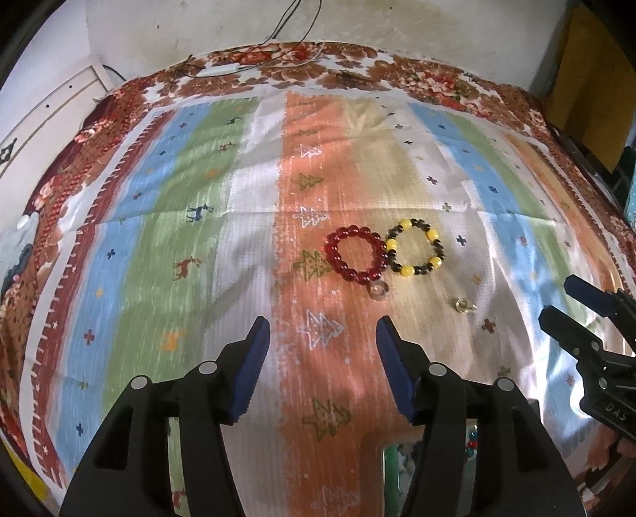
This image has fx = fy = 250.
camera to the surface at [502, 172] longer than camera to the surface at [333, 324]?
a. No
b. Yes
b. Yes
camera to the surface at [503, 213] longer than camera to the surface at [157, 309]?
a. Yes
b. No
a. Yes
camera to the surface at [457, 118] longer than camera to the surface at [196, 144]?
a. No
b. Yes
b. Yes
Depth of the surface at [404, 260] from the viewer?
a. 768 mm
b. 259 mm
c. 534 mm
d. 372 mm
b. 259 mm
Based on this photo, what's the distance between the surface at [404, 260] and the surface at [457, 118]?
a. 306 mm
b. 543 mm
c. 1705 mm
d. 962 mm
b. 543 mm
